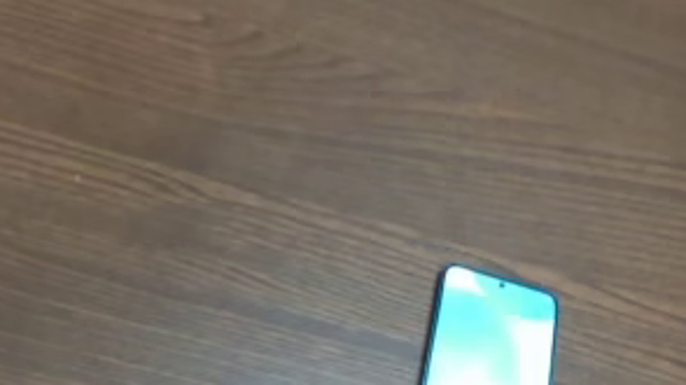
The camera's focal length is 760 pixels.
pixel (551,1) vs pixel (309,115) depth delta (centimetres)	10.7
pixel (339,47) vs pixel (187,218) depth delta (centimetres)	8.9
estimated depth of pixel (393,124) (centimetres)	50.8
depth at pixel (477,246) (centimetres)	47.7
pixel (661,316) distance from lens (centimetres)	48.1
